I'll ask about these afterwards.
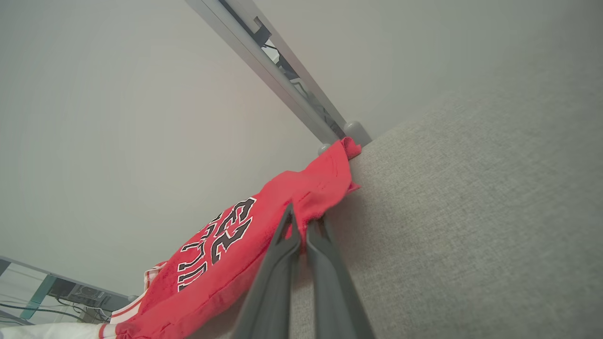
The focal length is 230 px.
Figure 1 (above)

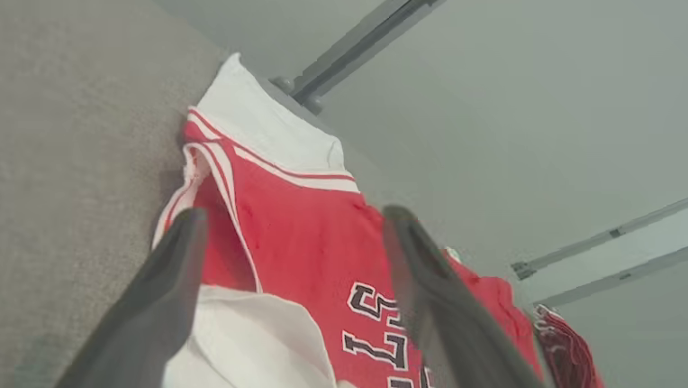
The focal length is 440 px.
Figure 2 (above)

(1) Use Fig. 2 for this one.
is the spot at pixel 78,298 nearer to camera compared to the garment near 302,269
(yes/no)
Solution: Yes
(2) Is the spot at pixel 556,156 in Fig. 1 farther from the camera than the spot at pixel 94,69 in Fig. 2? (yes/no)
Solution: No
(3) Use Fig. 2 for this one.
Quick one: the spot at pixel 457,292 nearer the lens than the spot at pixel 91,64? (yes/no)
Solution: Yes
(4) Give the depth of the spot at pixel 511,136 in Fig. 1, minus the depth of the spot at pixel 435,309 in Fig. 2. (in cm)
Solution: 6.5 centimeters
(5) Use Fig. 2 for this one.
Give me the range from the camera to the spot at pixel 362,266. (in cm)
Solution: 29.3 centimeters
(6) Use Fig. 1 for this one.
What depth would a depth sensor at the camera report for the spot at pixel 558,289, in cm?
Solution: 8.9 centimeters
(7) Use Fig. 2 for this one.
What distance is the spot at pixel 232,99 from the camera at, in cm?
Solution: 31.0 centimeters
